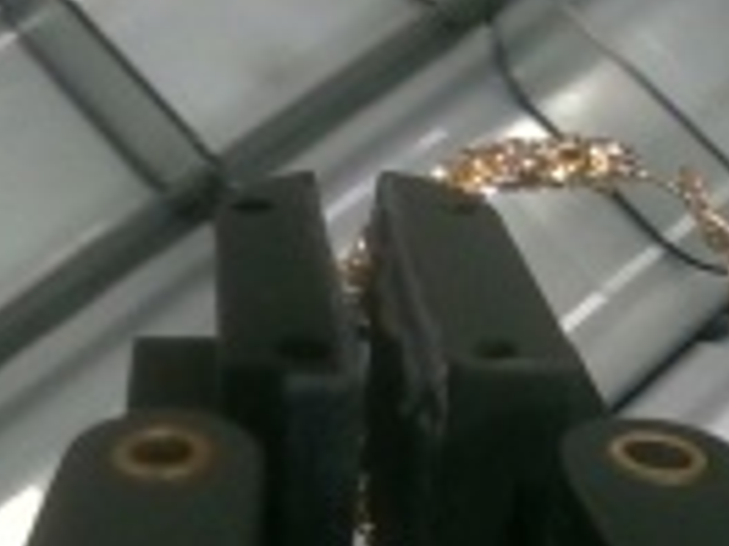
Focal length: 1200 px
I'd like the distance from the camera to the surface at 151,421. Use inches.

It's roughly 3.2 inches from the lens.

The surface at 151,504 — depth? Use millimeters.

73 millimeters, roughly.

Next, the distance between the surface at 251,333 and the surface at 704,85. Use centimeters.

Looks like 14.7 centimeters.

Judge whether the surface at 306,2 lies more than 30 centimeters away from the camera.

no

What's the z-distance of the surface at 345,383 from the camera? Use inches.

3.4 inches.

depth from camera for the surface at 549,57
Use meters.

I'd say 0.209 meters.

